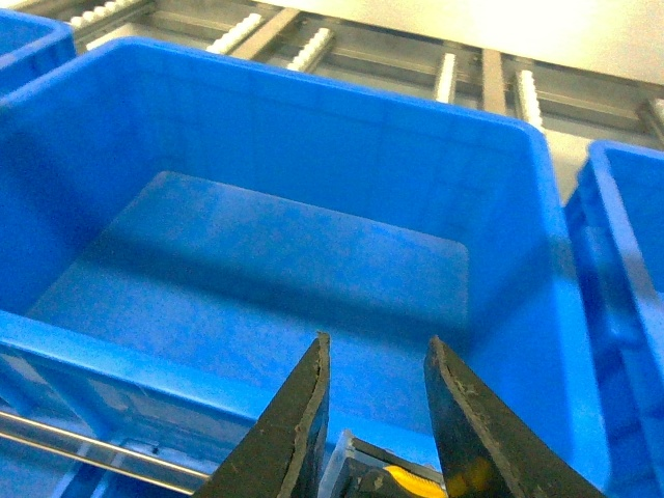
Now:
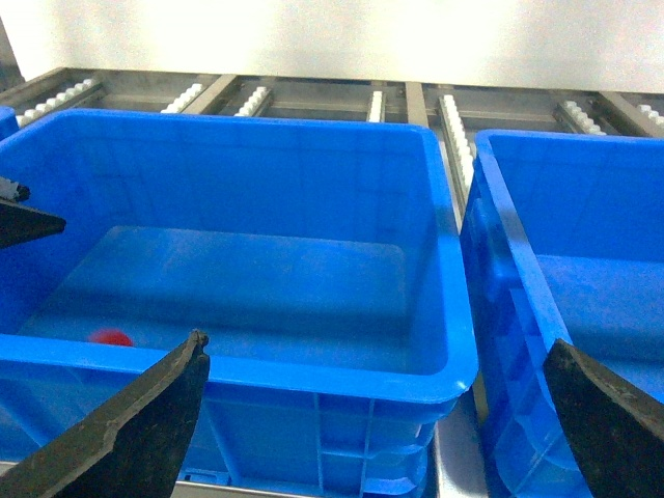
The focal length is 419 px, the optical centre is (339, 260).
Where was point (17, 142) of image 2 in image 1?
[77, 71]
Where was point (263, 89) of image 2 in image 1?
[326, 32]
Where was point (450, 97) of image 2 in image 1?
[529, 73]
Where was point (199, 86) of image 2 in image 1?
[258, 17]
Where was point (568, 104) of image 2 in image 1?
[657, 102]
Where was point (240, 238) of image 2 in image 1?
[295, 207]
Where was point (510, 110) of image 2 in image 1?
[591, 98]
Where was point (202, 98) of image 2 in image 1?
[262, 32]
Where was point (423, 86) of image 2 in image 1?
[501, 56]
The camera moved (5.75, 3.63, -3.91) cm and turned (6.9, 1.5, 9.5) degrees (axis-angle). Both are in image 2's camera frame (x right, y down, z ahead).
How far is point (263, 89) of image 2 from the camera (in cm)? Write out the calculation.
Same point in image 1: (326, 32)
Lens distortion: small
Without the rotation = (326, 32) rotated by (-6.9, -1.5, -9.5) degrees = (285, 99)
Disparity in x = 285 - 263 = 22 px
Pixels from centre = 285 - 339 = -54 px
Depth = (focal length · move right - pixels from centre · move ahead) / disparity = (419 · 5.75 - (-54) · (-3.91)) / 22 = (2409.25 - 211.14) / 22 = 2198.11 / 22 = 99.9 cm
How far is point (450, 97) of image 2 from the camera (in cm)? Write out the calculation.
Same point in image 1: (529, 73)
Lens distortion: small
Without the rotation = (529, 73) rotated by (-6.9, -1.5, -9.5) degrees = (480, 106)
Disparity in x = 480 - 450 = 30 px
Pixels from centre = 480 - 339 = 141 px
Depth = (focal length · move right - pixels from centre · move ahead) / disparity = (419 · 5.75 - 141 · (-3.91)) / 30 = (2409.25 - (-551.31)) / 30 = 2960.56 / 30 = 98.7 cm
